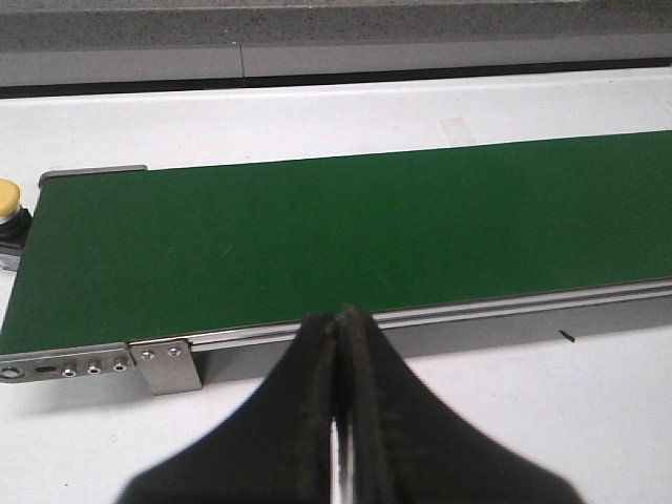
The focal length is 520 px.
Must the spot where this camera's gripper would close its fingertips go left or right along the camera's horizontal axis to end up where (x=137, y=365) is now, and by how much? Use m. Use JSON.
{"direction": "left", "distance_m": 0.124}

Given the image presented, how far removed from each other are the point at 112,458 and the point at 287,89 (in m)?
0.419

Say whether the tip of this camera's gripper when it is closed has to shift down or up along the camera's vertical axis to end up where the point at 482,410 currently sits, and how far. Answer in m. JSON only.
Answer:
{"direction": "down", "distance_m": 0.094}

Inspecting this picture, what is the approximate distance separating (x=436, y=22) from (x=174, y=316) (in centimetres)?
42.6

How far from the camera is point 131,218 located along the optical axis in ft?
1.229

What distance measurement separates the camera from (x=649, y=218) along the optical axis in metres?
0.403

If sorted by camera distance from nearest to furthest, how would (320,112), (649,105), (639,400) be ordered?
(639,400)
(320,112)
(649,105)

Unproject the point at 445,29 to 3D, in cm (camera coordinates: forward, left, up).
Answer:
(57.8, -12.1, 22.3)

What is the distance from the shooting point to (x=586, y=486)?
1.114ft

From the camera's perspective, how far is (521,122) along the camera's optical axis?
0.590 m

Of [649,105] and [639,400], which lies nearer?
[639,400]

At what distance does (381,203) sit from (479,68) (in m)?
0.329

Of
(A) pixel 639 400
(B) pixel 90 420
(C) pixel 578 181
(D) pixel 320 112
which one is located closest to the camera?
(B) pixel 90 420

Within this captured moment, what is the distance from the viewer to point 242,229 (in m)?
0.375

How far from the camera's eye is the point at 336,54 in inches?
23.05

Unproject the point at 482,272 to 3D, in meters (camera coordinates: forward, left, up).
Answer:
(0.360, -0.101, -0.029)

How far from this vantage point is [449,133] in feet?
1.877

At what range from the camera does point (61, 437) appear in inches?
13.47

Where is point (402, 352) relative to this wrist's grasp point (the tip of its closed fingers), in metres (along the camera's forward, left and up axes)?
(0.279, -0.051, -0.060)

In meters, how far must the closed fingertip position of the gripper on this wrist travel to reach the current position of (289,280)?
0.233

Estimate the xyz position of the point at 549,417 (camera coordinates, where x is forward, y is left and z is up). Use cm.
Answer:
(36.8, -15.0, -13.2)

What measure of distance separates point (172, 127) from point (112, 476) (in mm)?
344

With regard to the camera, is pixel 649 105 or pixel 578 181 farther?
pixel 649 105

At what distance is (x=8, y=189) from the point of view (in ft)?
1.254

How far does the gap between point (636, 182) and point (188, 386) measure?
1.267ft

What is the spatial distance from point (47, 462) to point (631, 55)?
73.2 cm

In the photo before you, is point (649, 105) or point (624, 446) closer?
point (624, 446)
